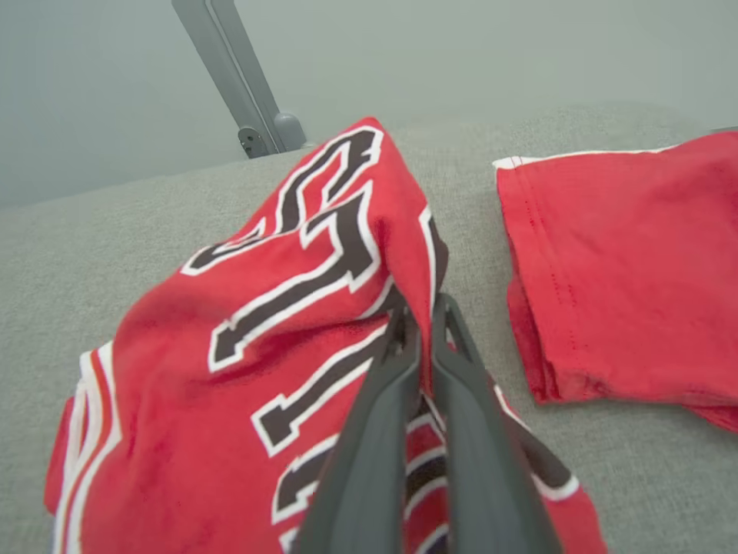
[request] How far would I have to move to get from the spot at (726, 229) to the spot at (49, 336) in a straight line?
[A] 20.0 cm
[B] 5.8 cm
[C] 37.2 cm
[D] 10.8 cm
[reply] C
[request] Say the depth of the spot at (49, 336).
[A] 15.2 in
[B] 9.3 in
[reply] B
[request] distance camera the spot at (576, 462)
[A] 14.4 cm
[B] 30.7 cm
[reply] A
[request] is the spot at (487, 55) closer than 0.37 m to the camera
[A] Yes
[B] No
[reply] B
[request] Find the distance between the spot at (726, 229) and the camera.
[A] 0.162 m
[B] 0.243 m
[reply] A
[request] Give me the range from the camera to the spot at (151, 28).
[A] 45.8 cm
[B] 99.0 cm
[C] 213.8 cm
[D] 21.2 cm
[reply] A
